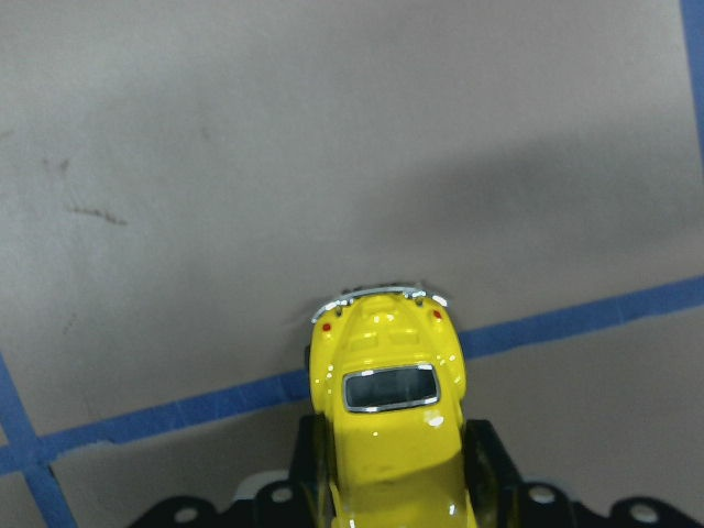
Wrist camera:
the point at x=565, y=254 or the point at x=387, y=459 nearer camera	the point at x=387, y=459
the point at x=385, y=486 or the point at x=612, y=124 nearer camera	the point at x=385, y=486
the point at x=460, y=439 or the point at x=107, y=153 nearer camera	the point at x=460, y=439
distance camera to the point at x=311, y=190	0.158m
